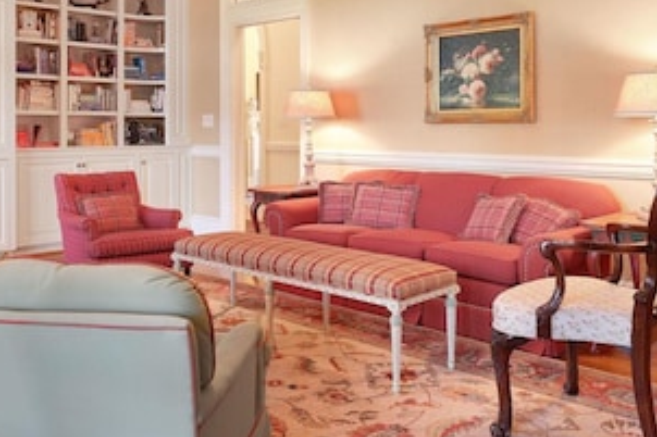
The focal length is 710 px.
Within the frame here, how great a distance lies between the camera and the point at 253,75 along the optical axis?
27.7 ft

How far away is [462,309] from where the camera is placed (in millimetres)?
4060

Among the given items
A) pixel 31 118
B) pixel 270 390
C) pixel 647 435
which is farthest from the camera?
pixel 31 118

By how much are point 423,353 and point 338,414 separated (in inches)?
37.0

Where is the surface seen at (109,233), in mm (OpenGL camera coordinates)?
(-1522, -97, -4858)

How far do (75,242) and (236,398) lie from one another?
10.5ft

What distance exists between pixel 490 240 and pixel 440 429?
173cm

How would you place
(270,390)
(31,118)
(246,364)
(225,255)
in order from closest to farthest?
(246,364)
(270,390)
(225,255)
(31,118)

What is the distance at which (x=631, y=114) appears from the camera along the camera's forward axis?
391 cm

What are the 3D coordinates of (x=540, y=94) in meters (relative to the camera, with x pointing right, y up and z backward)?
(1.41, 0.84, -4.76)

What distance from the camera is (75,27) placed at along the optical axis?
6645mm

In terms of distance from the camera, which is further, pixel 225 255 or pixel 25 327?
pixel 225 255

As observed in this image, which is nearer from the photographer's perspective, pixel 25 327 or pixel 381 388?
pixel 25 327

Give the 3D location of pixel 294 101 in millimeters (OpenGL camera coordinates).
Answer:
(-282, 969, -5708)

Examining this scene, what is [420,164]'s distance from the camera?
5422 mm

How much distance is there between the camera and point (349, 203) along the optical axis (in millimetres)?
5138

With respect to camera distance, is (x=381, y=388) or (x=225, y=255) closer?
(x=381, y=388)

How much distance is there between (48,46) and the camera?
255 inches

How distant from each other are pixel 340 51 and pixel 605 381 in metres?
3.46

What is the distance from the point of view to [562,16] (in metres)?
4.58

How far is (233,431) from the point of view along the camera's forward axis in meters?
2.01

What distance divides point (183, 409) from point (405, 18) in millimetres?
4352

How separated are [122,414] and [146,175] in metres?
5.73
